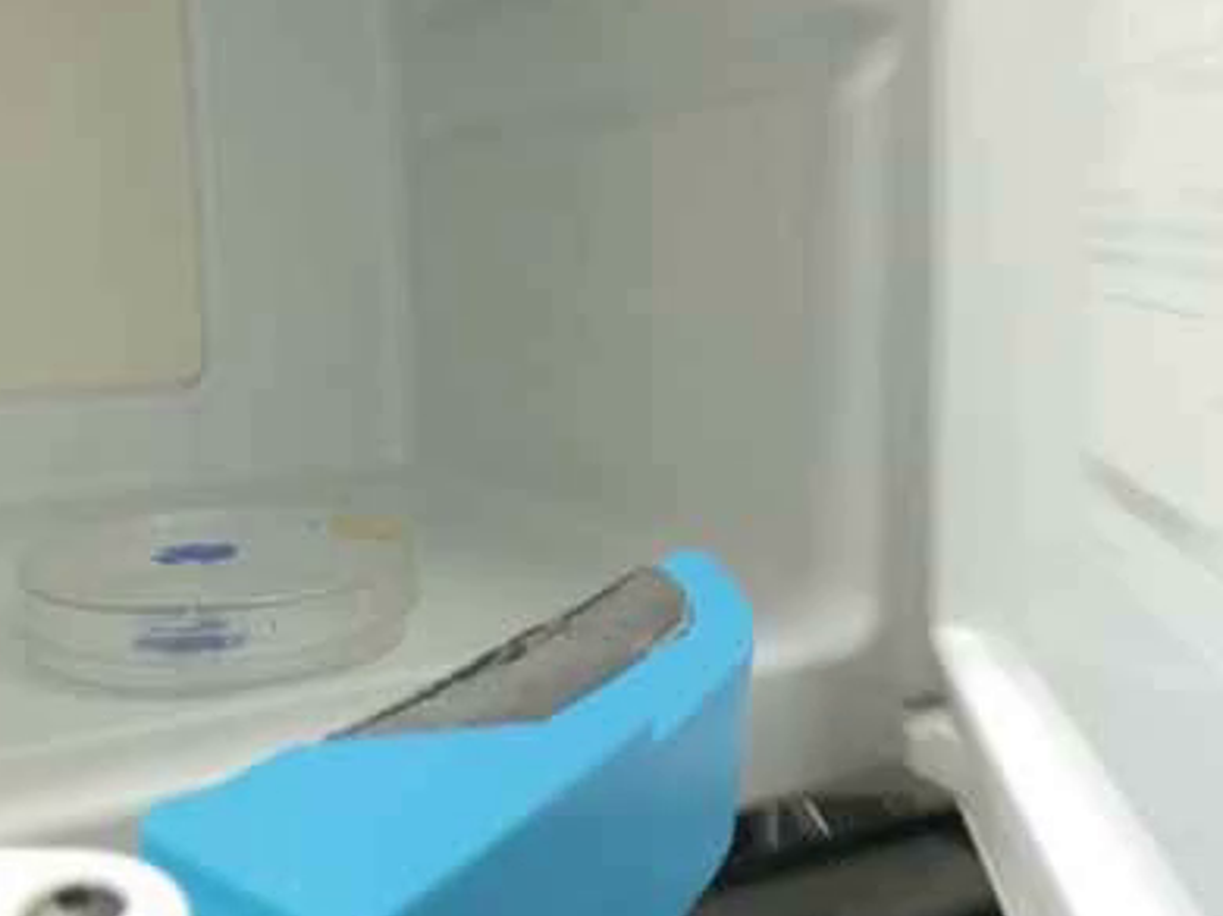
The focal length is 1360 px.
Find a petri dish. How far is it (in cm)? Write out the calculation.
Pixel: (214, 607)
Opposite edges: (26, 599), (415, 599)
Apparent size = 415 − 26 = 389 px
True size ≈ 10.0 cm
Distance = focal length × true size / apparent size = 1360 × 10.0 / 389 = 35.0 cm
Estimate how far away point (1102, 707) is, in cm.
19.6
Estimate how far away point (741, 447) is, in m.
0.368
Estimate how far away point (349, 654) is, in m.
0.326
